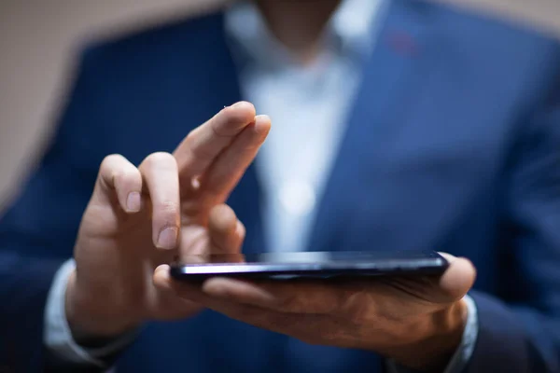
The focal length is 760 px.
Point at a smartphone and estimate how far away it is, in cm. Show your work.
Pixel: (310, 265)
Endpoints: (170, 270), (448, 263)
Apparent size = sqrt((448 - 170)^2 + (270 - 263)^2) = 278 px
Real size ≈ 15.0 cm
Depth = focal length * real size / apparent size = 760 * 15.0 / 278 = 41.0 cm
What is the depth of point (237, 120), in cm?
46.8
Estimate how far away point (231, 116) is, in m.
0.47
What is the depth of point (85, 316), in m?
0.57
